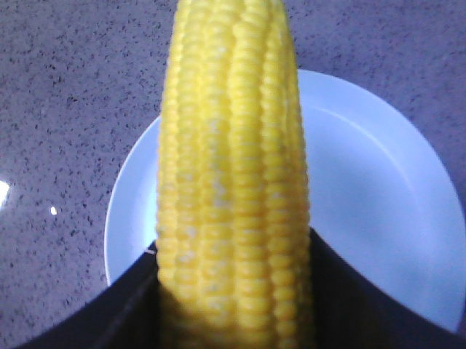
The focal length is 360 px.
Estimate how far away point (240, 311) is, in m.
0.075
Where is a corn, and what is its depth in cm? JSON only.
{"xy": [231, 243], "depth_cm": 7.9}
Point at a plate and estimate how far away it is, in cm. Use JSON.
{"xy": [386, 210], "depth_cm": 19.6}
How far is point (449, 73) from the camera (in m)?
0.215
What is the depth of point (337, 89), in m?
0.205
